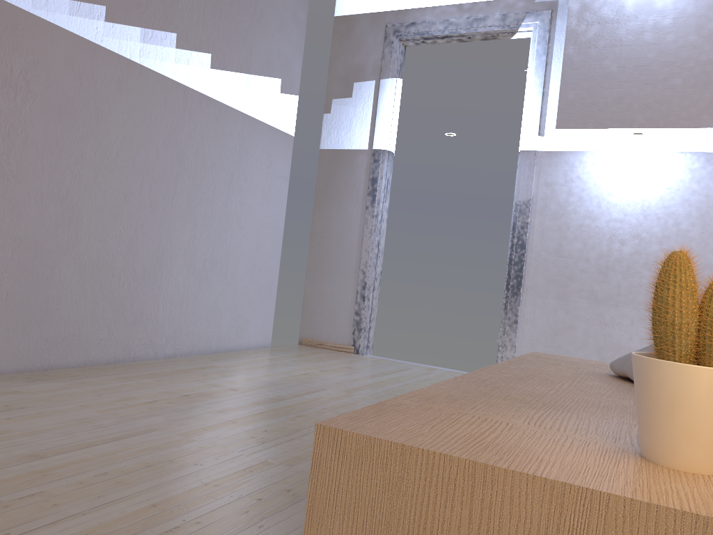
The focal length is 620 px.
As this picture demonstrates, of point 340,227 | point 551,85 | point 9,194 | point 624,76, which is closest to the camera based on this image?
point 9,194

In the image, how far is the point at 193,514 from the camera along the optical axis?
3.96 ft

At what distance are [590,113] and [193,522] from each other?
280 cm

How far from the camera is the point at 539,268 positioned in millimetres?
3448

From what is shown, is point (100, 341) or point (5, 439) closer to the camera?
point (5, 439)

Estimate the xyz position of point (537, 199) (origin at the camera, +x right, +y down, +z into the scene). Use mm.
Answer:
(1017, -382, 3475)

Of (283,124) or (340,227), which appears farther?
(340,227)

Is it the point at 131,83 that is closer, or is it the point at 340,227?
the point at 131,83

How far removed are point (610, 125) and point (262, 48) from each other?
191cm

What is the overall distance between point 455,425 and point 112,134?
2227 millimetres

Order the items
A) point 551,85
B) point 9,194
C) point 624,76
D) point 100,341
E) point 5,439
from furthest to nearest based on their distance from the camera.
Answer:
1. point 551,85
2. point 624,76
3. point 100,341
4. point 9,194
5. point 5,439

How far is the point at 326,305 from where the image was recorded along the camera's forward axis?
4.03 metres

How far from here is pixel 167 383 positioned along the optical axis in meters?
2.41

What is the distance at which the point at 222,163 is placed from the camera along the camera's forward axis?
324cm

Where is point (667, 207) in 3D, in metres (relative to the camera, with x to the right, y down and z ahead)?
(1.60, -0.31, 3.18)

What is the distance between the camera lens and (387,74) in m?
3.93

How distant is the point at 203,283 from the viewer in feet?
10.5

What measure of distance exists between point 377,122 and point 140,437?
276 cm

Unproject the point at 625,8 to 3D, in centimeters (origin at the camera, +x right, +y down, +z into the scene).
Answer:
(136, -131, 312)

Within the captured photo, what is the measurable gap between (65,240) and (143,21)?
1022mm

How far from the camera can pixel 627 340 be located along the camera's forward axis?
3228 millimetres

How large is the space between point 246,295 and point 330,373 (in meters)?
0.77

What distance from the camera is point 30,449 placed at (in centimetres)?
148
